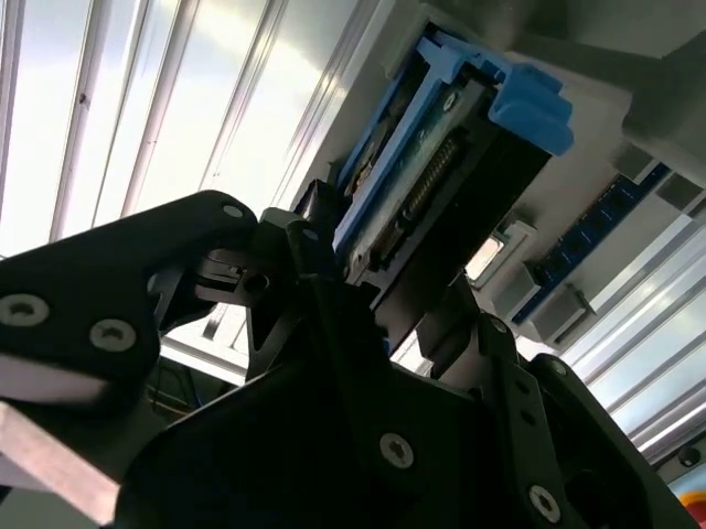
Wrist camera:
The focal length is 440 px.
The scene depth at the spot at pixel [373, 208] is 14 centimeters.
Behind the spot at pixel [120, 369], at a greater camera distance, sits the spot at pixel [430, 92], by 7 centimeters.
When the spot at pixel [185, 395] and the spot at pixel [638, 432] are compared by camera distance, the farther is the spot at pixel [185, 395].
The distance from the camera to the spot at pixel [669, 74] is 10 centimeters.
From the lens, the spot at pixel [618, 265] is about 28 centimeters away.
The estimated distance from the spot at pixel [618, 265] to the spot at pixel [120, 369] is 30 centimeters.
